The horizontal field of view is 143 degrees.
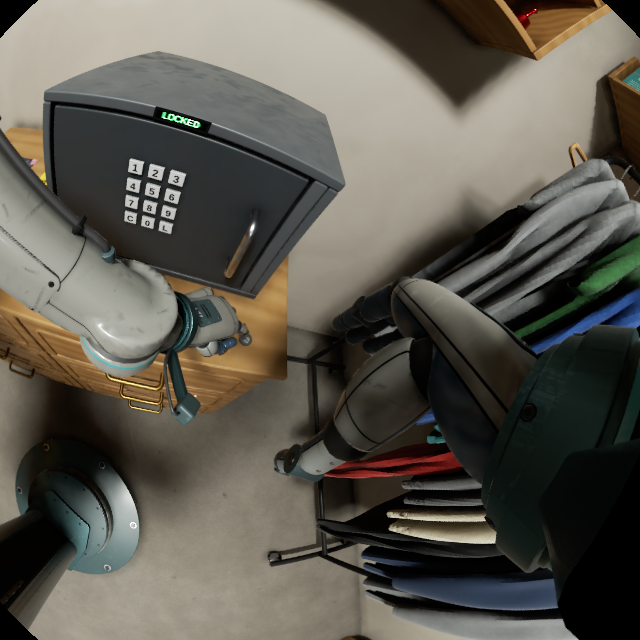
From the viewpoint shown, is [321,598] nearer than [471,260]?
No

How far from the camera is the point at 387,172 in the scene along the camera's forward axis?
0.632 m

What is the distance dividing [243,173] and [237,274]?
0.609 ft

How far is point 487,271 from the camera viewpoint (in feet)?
1.190

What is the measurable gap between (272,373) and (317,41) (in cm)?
69.1

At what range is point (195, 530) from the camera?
2.230 feet

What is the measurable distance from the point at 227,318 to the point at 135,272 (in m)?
0.160

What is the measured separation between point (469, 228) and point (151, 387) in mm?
1073

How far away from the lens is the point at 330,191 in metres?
0.279

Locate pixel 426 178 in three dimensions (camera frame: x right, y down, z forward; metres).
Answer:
(0.318, -0.423, 0.643)

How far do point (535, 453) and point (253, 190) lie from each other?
0.319m

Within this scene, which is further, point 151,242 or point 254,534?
point 254,534

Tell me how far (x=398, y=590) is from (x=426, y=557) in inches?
4.56

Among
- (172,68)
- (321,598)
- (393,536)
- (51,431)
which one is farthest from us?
(321,598)

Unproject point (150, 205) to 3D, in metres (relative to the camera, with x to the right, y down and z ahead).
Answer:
(-0.216, -0.146, 0.255)

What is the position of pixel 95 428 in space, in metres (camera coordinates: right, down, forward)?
(-0.849, 0.410, 0.646)

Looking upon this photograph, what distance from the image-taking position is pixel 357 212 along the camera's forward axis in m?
0.764

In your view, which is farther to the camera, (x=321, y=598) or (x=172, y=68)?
(x=321, y=598)

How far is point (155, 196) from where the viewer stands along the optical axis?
0.806ft

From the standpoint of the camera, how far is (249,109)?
0.245m

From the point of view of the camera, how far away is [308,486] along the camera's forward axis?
40.82 inches

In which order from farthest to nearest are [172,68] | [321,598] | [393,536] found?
[321,598]
[393,536]
[172,68]

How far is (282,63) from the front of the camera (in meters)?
0.355
